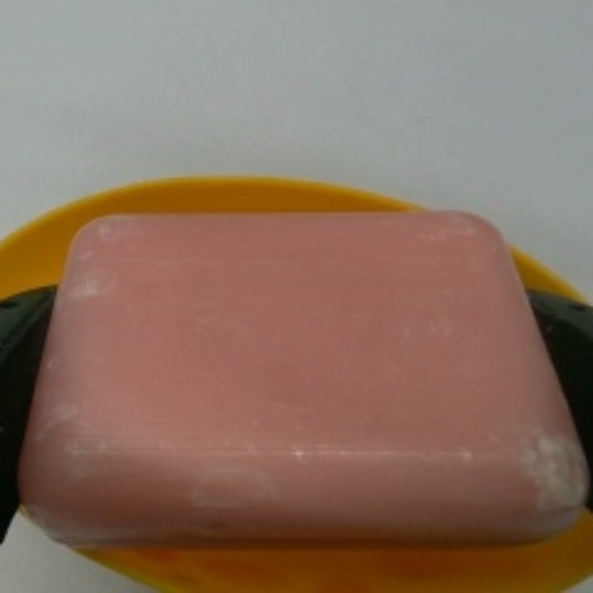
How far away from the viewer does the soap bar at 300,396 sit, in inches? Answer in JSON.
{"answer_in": 2.8}
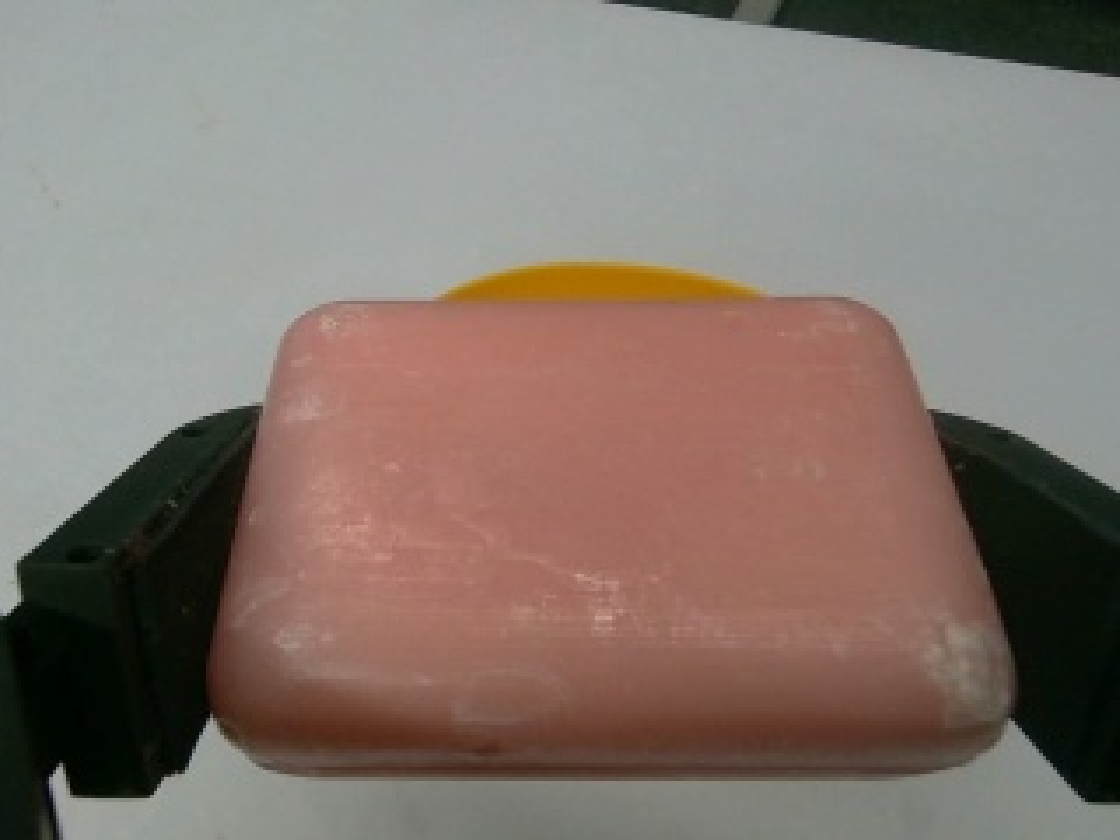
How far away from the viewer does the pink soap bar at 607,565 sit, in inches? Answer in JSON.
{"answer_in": 2.7}
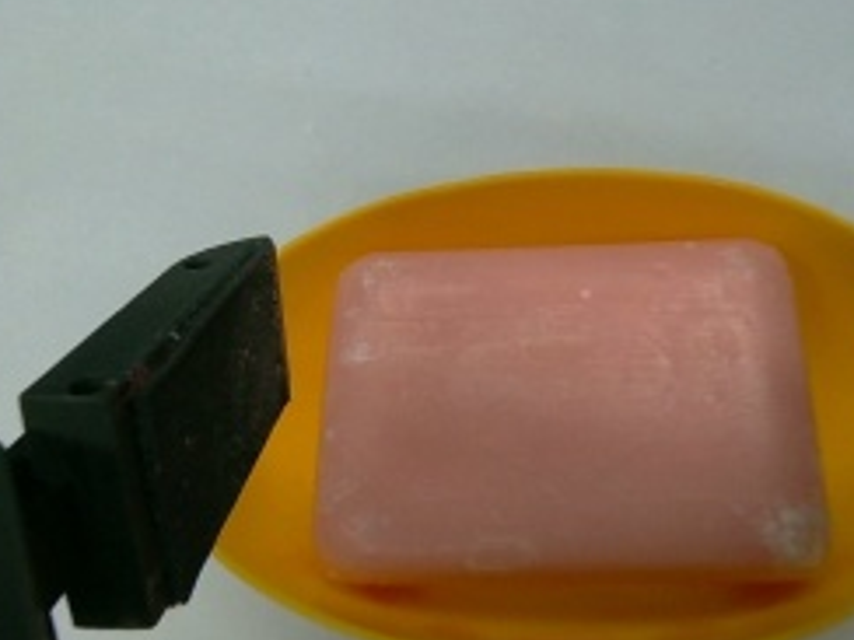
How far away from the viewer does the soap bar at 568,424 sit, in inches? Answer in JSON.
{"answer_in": 4.4}
